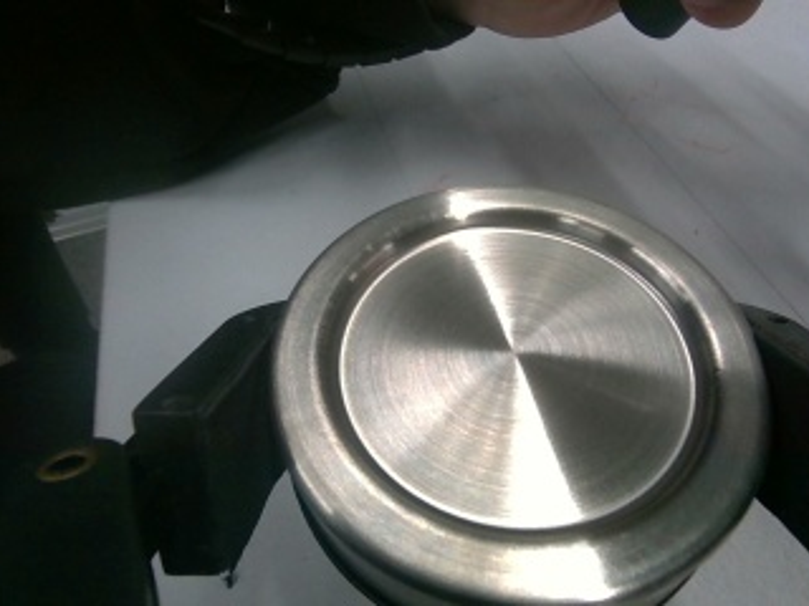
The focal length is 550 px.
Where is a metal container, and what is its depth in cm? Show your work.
Pixel: (522, 385)
Opposite edges: (276, 396), (762, 396)
Size in pixels = 762 - 276 = 486 px
Physical size: about 6.4 cm
Distance from the camera = focal length * physical size / size in pixels = 550 * 6.4 / 486 = 7.2 cm
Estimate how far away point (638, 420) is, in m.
0.071
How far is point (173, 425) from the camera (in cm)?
6.2
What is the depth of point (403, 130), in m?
0.221
